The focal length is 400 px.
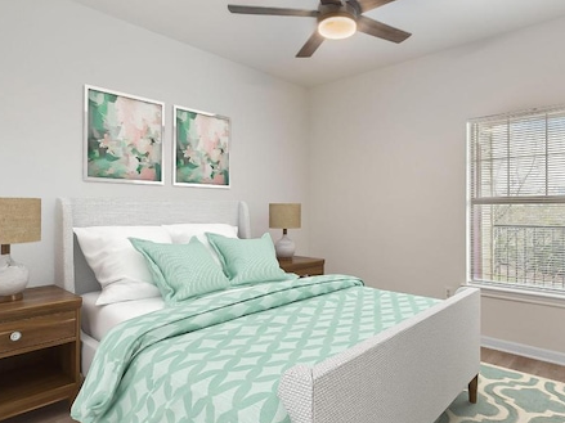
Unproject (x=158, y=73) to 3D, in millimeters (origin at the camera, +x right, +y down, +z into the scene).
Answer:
(-1023, -1152, 3425)

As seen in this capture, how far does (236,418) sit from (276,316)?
0.84 metres

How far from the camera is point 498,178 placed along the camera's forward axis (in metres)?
3.31

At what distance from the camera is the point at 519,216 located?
10.5ft

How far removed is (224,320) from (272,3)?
87.4 inches

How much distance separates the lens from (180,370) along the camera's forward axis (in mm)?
1482

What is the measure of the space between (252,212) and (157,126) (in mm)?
1280

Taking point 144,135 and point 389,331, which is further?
point 144,135

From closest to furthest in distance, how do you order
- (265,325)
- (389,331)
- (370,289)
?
(389,331)
(265,325)
(370,289)

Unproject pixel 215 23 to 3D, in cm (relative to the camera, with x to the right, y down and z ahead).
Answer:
(-52, -148, 320)

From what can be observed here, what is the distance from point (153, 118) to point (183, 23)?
0.79 metres

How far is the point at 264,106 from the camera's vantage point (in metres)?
4.28

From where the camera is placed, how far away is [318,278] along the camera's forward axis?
2.68 meters

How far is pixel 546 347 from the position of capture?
2988 mm

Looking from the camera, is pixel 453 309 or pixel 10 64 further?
pixel 10 64

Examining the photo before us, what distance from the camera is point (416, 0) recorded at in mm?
2735

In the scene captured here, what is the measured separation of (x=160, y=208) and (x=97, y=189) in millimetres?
475

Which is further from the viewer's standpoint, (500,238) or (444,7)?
(500,238)

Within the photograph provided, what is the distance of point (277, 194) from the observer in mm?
4416

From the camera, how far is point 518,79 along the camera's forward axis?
3.13 metres

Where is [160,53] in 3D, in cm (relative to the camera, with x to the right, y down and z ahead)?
(-101, -133, 343)

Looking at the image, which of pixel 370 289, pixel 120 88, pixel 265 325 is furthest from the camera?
pixel 120 88

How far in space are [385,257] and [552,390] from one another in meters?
1.86
